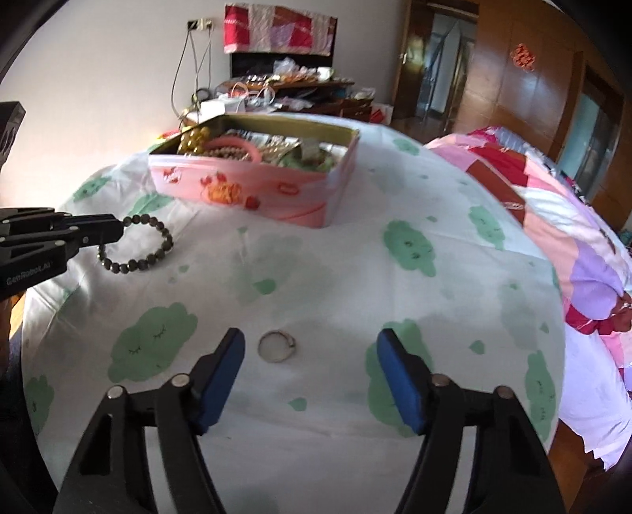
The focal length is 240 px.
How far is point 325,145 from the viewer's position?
281 millimetres

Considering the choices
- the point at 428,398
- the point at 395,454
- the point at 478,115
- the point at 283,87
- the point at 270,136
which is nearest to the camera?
the point at 428,398

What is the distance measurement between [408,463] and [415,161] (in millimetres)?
344

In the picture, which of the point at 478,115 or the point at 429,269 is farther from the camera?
the point at 478,115

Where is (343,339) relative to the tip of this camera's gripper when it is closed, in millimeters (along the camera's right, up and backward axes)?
(19, -4, -4)

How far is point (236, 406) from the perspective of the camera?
103 mm

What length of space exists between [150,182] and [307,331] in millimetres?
251

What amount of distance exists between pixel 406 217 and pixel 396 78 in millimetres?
3220

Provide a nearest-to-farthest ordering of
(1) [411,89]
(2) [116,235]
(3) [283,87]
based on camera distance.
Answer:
(2) [116,235] → (3) [283,87] → (1) [411,89]

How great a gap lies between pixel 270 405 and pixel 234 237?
0.411ft

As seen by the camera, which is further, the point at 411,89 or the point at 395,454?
the point at 411,89

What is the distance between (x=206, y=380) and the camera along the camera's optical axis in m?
0.07

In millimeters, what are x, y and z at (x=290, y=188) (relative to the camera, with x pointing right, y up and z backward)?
(-14, 60, -172)

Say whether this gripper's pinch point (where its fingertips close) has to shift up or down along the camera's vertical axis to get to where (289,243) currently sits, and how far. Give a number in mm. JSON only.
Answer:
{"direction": "up", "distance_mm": 56}

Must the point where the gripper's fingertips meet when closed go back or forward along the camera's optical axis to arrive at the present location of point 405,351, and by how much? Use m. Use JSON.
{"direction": "back", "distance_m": 0.039}

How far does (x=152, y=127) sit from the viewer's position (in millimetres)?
1026

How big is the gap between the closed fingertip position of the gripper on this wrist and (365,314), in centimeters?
3.9

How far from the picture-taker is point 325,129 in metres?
0.26

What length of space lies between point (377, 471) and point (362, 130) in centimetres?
42.7

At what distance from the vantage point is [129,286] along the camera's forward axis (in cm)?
14.3

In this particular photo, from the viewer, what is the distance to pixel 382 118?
7.373 ft

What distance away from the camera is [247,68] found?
1079 mm

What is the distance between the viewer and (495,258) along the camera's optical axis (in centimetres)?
17.9

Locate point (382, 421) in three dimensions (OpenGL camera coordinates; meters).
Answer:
(0.038, -0.077, -0.101)

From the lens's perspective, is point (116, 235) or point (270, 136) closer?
point (116, 235)

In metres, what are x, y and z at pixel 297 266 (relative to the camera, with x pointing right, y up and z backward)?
(-0.007, 0.002, -0.166)

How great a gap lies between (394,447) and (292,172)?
0.18 meters
